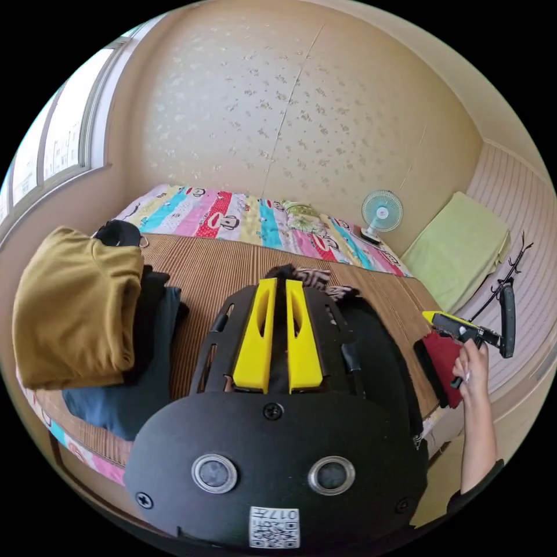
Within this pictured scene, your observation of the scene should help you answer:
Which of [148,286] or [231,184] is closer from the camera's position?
[148,286]

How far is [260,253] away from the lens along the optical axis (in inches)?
35.92

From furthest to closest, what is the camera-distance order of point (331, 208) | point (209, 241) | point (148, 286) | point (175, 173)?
point (331, 208), point (175, 173), point (209, 241), point (148, 286)

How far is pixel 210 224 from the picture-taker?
0.978 metres

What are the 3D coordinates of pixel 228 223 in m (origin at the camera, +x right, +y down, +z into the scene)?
(-0.368, -0.418, 1.055)

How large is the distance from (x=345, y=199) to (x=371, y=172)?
491mm

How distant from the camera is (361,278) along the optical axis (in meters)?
1.045

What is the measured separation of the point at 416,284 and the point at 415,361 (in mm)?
950

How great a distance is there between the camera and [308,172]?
1499 millimetres

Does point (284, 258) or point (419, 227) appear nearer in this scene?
point (284, 258)

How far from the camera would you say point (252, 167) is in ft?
4.616

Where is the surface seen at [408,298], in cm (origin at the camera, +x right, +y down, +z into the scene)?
(98.9, 11.9, 103.9)

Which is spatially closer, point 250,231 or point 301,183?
point 250,231

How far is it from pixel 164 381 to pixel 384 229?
2.123m

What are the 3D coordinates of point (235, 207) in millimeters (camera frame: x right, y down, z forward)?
(-399, -649, 1278)

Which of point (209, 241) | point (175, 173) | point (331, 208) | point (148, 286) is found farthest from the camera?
point (331, 208)

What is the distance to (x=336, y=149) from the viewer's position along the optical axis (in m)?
1.333

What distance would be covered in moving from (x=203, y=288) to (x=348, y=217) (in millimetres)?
1933

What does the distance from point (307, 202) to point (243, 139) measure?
976 millimetres

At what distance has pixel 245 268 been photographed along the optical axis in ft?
2.563

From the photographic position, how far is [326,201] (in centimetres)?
173.9

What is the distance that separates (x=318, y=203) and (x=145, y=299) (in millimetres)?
1890

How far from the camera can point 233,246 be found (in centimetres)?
88.0
